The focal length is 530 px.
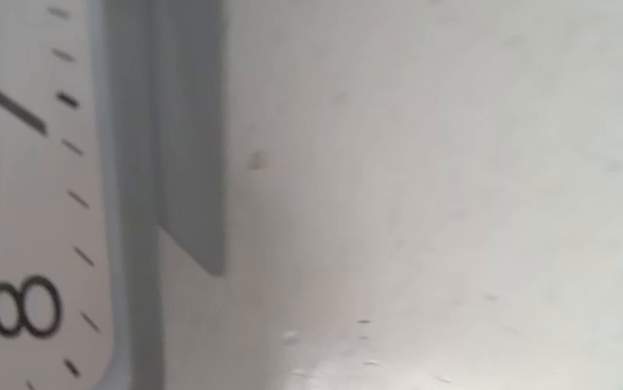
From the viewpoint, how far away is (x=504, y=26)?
5.23 inches

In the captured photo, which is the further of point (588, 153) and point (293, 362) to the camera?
point (588, 153)

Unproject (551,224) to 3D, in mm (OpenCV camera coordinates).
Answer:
(57, 9, 150)

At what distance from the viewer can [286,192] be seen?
0.389 ft

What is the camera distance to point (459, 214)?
0.454 ft

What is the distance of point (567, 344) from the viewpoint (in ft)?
0.531

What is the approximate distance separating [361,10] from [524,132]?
0.160ft

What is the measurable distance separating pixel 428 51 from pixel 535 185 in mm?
43

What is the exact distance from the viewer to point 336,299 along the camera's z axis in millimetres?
129

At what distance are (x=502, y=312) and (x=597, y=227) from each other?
3.0cm

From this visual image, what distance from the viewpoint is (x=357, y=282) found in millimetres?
131

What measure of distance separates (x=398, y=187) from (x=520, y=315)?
0.172ft

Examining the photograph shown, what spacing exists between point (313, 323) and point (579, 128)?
7.5cm

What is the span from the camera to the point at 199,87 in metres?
0.106

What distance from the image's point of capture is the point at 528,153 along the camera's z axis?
0.467 ft

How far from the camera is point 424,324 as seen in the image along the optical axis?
14.2 cm

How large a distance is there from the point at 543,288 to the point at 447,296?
0.028 meters

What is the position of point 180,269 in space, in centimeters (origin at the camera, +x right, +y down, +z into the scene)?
(-2.8, 1.5, 11.1)

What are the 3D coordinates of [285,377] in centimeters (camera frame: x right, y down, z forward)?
(-0.6, 4.3, 12.8)
